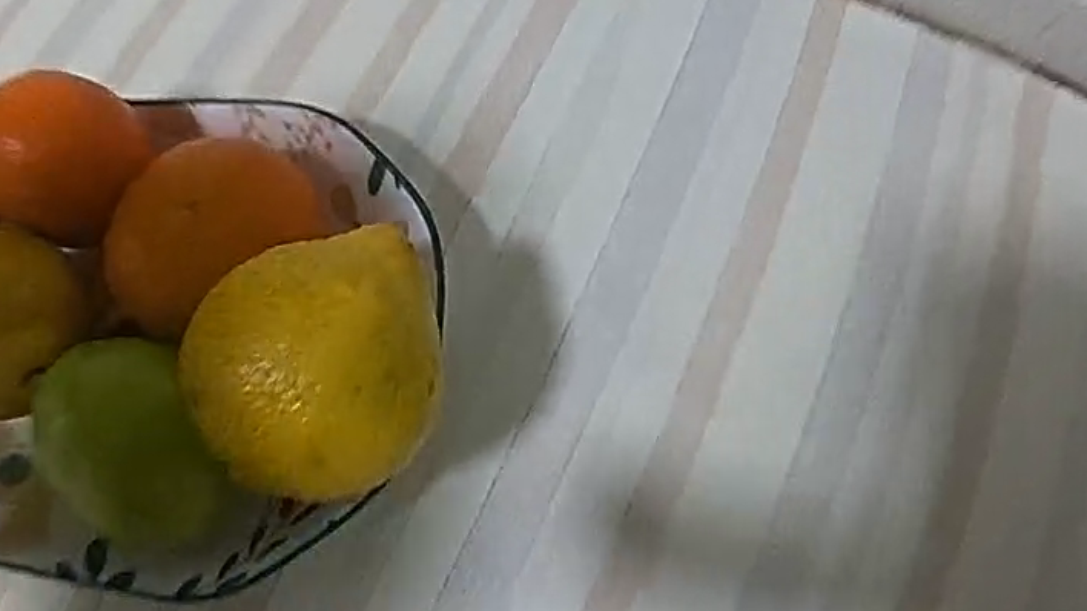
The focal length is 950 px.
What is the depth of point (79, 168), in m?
0.265
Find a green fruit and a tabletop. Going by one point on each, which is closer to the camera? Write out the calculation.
Green fruit: pixel (126, 447), depth ≈ 23.5 cm
Tabletop: pixel (722, 413), depth ≈ 26.8 cm
Compare the depths: 23.5 < 26.8
Answer: green fruit
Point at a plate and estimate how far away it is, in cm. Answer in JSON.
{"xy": [399, 198], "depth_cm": 27.5}
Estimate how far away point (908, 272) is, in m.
0.272
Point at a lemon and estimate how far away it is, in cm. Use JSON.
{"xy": [315, 363], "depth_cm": 20.8}
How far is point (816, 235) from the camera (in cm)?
28.1
